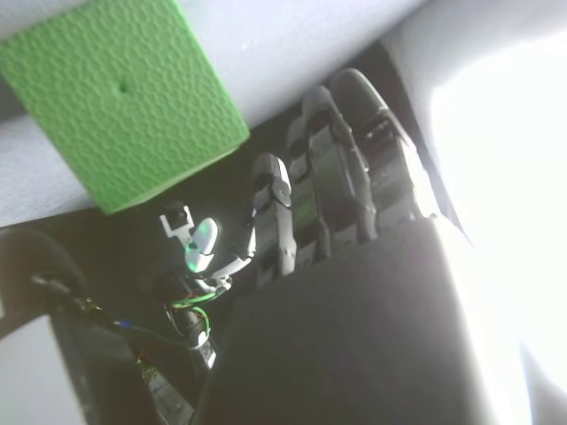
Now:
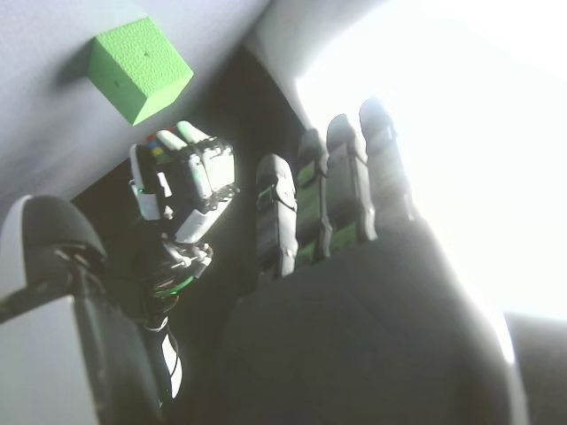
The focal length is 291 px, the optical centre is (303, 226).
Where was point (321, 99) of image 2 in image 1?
[459, 119]
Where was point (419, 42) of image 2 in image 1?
out of view
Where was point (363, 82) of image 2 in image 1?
[527, 111]
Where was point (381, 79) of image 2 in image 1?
[555, 112]
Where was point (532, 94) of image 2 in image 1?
out of view
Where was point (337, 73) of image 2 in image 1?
[495, 93]
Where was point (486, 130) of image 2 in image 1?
out of view
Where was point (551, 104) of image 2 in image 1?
out of view
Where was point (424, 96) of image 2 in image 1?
out of view
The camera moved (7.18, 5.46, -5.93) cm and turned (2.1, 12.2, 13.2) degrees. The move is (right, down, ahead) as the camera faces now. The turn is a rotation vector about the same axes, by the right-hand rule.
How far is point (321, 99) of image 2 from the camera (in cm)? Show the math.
In image 1: (459, 119)
Lens distortion: small
Corrected for the turn = (459, 119) rotated by (-2.1, -12.2, -13.2) degrees = (361, 115)
Parallax in x = 361 - 321 = 40 px
Pixels from centre = 361 - 303 = 58 px
Depth = (focal length · move right - pixels from centre · move ahead) / parallax = (291 · 7.18 - 58 · (-5.93)) / 40 = (2089.38 - (-343.94)) / 40 = 2433.32 / 40 = 60.8 cm
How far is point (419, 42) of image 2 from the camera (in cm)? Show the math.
In image 1: out of view, so can't triangulate
Estimated depth ≈ 44.0 cm
